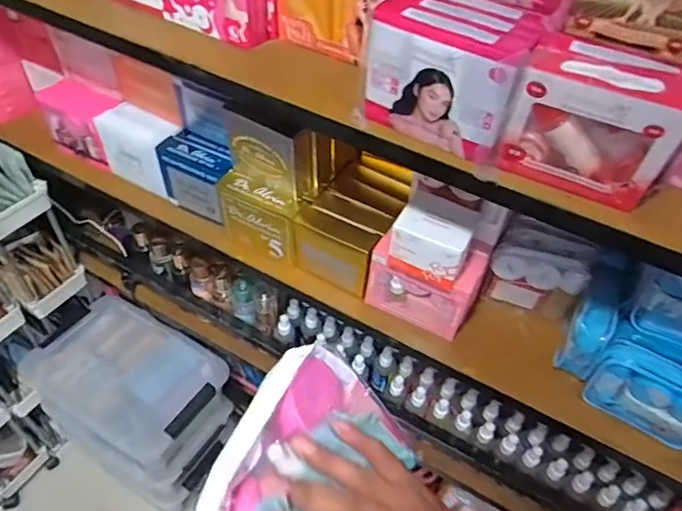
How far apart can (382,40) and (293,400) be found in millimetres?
324

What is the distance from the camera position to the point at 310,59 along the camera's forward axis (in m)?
0.620

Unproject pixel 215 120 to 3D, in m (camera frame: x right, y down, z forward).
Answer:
(-0.197, -0.214, 0.791)

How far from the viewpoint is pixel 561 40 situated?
0.419 metres

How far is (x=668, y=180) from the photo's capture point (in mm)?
474

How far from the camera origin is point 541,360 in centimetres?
73.3

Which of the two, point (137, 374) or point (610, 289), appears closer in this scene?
point (610, 289)

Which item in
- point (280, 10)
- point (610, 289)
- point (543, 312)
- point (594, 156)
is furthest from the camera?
point (543, 312)

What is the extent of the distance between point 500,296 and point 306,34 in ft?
1.583

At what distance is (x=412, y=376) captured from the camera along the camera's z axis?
3.087ft

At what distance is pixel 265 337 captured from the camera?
1.019 m

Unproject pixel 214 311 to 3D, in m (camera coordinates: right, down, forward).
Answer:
(-0.258, 0.114, 1.053)

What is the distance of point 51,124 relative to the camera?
92.8 cm

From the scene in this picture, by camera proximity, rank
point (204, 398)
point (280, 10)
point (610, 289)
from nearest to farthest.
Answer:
point (280, 10)
point (610, 289)
point (204, 398)

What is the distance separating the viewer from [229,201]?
0.766m

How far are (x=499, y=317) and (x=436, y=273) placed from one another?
181 mm

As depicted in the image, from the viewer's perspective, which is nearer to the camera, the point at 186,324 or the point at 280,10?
the point at 280,10

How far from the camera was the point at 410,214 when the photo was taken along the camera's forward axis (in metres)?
0.640

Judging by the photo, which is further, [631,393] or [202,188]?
[202,188]

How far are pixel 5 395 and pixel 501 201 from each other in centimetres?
124.4

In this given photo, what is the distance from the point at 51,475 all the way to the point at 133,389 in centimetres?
49.4

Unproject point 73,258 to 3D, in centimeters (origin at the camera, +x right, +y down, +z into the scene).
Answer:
(-63.2, 0.6, 122.3)

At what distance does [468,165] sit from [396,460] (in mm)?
273
